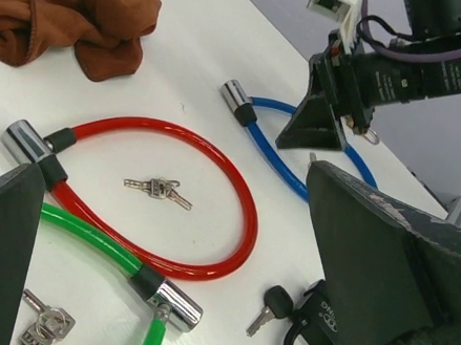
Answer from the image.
Query: Please report the left/right offset of the key at pixel [277, 301] from the gripper. [cm] Count right as positive.
Result: 8.7
Query: Estimate depth: the key at pixel [277, 301]. [cm]
Result: 39.9
